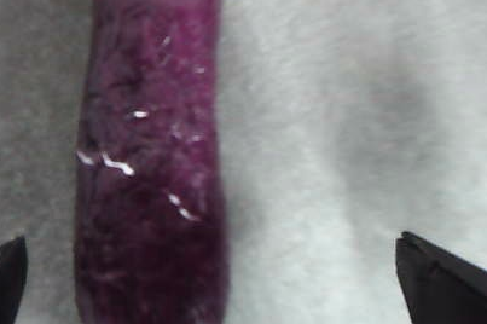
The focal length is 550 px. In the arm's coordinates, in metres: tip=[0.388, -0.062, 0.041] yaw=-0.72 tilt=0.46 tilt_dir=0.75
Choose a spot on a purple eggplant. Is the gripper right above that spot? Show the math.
Purple eggplant: at (151, 247)
Where the gripper would land: (213, 253)
Error right in the image ~ -0.014 m
Error up in the image ~ 0.002 m
Image right, in the arm's axes = (cos(yaw), sin(yaw)) = (cos(-0.72), sin(-0.72)) = (0.752, -0.659)
Image up, in the arm's axes = (-sin(yaw), cos(yaw)) = (0.659, 0.752)
Move = error right * image right + error up * image up = -0.014 * (0.752, -0.659) + 0.002 * (0.659, 0.752) = (-0.009, 0.011) m
Goal = tip + move = (0.388, -0.062) + (-0.009, 0.011) = (0.379, -0.051) m
Length of the move = sqrt((-0.009)**2 + 0.011**2) = 0.014 m
Lined up (within 0.02 m)? 0.014 < 0.02, so yes
